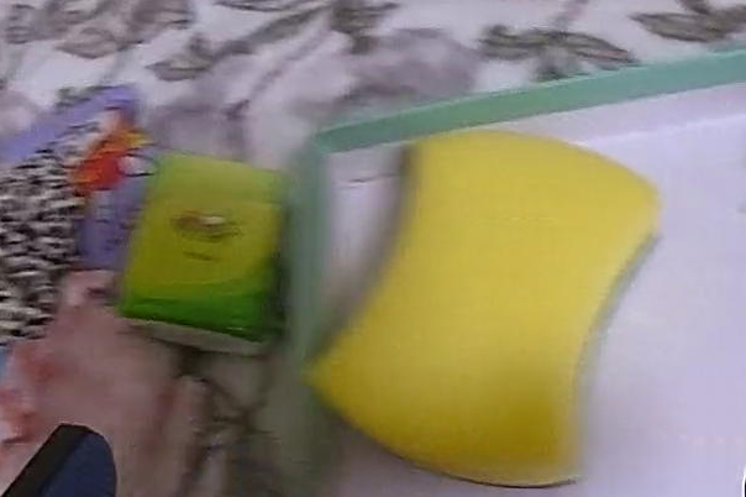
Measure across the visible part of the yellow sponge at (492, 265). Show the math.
True span ≈ 9.9 cm
Opposite edges: (430, 468), (533, 136)
Apparent span = √((533 − 430)² + (468 − 136)²) = 348 px
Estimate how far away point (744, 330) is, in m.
0.21
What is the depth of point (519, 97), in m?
0.24
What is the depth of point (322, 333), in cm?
22.8
